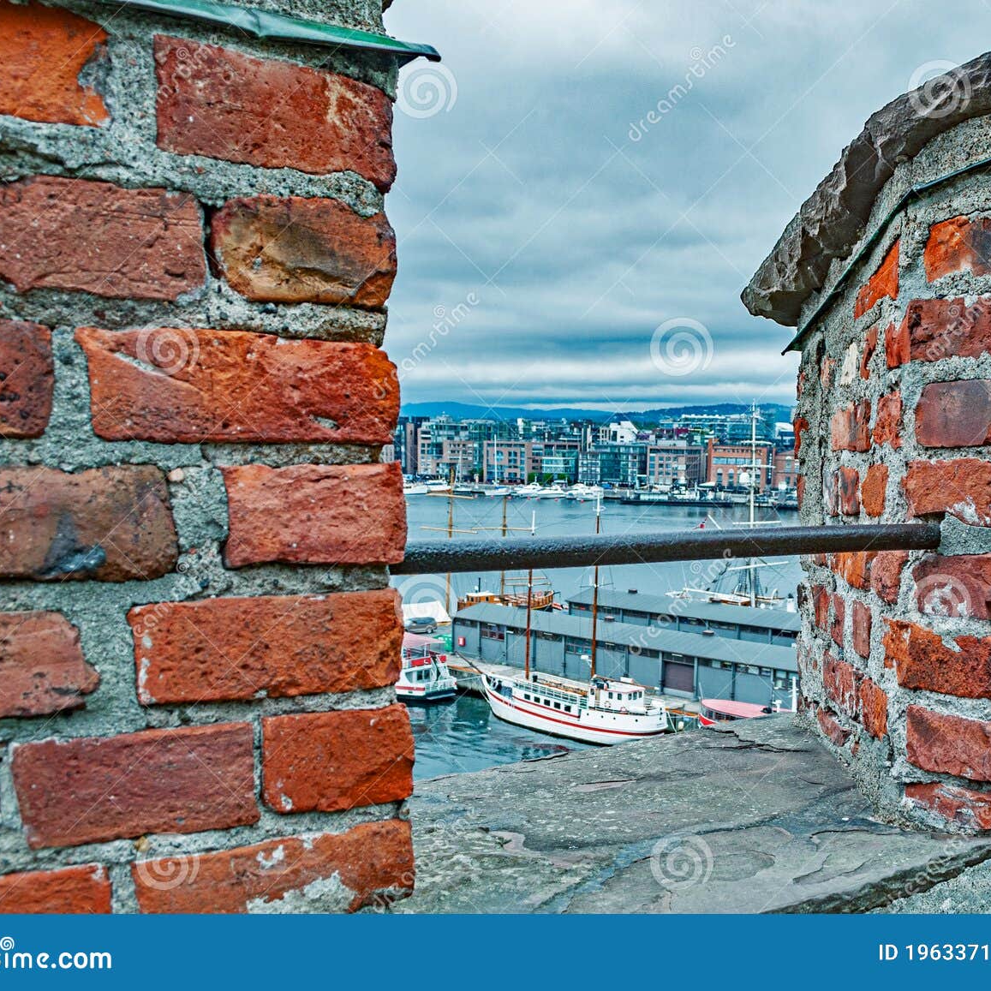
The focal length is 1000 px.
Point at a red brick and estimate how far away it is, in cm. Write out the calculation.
Pixel: (236, 388)
Edge pixels: (88, 377), (398, 399)
Apparent size = √((398 - 88)² + (399 - 377)²) = 311 px
Physical size ≈ 28.8 cm
Distance from the camera = focal length · physical size / apparent size = 1000 · 28.8 / 311 = 92.6 cm
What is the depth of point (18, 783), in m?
0.913
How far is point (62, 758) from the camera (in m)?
0.918
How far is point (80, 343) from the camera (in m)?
0.914
